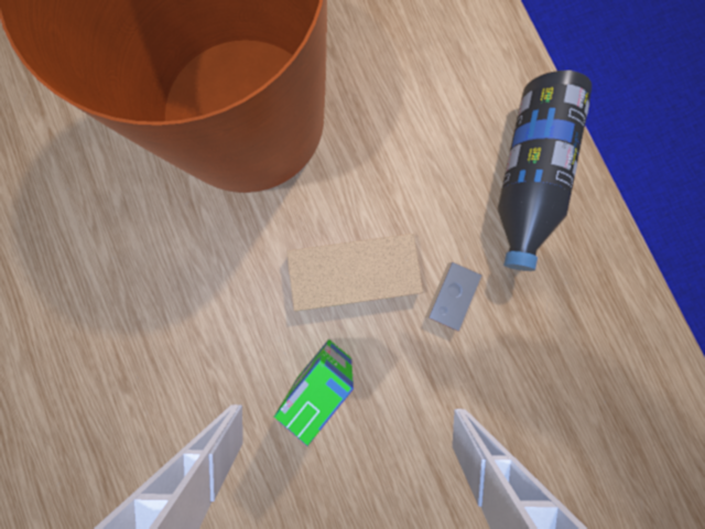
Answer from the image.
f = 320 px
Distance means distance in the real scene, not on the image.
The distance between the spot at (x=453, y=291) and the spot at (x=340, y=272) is 125 mm.
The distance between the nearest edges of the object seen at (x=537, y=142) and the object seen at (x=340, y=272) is 87 mm.
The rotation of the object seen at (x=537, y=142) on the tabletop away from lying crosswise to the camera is 76 deg.
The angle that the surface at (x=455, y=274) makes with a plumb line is 89 deg.
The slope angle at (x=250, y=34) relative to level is 84 deg.
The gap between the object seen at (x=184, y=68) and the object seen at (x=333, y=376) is 171 mm.
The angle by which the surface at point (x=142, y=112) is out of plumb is 5 deg.
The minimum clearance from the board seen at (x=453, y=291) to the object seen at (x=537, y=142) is 23 mm.
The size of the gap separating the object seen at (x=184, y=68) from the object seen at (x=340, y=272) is 76 mm.
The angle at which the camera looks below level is 85 deg.
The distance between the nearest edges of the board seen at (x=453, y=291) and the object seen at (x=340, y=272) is 17 mm.
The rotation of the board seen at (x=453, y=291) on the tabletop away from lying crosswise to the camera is 66 deg.
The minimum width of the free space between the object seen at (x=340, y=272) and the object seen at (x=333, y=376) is 35 mm.
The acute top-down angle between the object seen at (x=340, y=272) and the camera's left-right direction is 8 deg.
